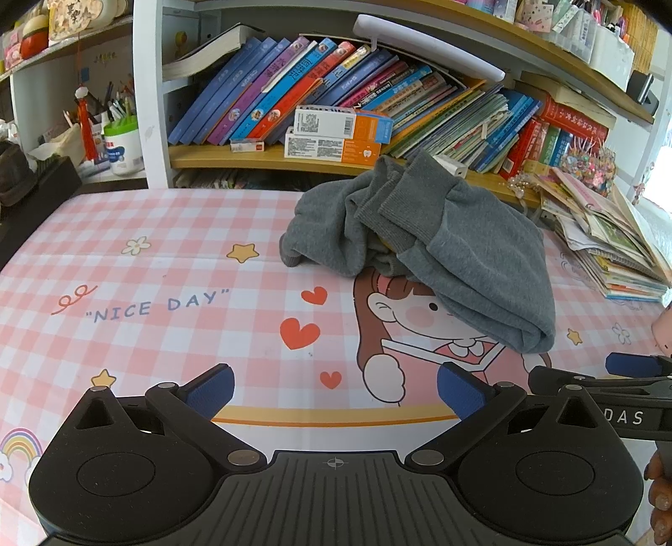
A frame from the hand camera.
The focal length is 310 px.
What is the Euclidean distance between the spot at [334, 121] and the spot at [187, 48], in centimetres? Roughly is fine. Just the number. 36
Estimate how far the spot at [195, 135] lies from the spot at [119, 90] in the physical scene. (in centimetres) Roughly is fine. Just the number. 27
Next: the spot at [299, 457] or the spot at [119, 90], which is closer to the camera? spot at [299, 457]
